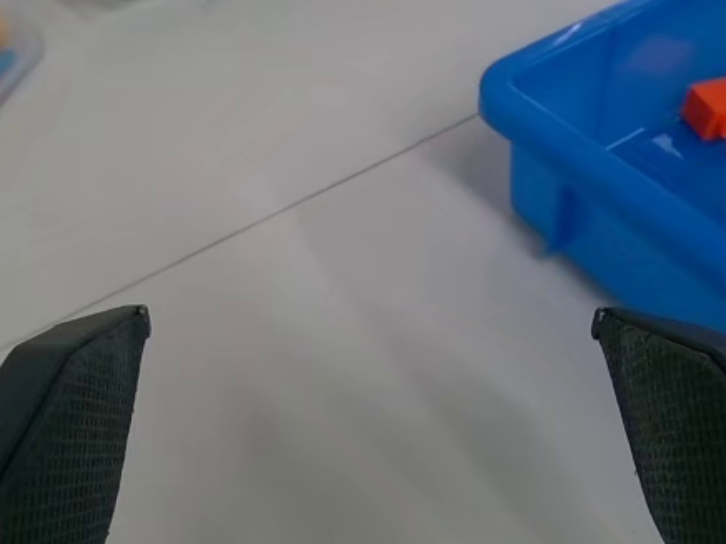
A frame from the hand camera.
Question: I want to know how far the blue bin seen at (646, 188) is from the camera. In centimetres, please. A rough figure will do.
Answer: about 18cm

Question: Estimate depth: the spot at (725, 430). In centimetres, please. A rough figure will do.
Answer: about 7cm

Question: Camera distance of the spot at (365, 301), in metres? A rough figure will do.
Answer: about 0.23m

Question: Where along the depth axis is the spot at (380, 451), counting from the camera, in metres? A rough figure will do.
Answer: about 0.19m

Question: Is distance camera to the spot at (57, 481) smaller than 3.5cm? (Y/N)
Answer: N

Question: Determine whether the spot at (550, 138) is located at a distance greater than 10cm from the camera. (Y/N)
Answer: Y

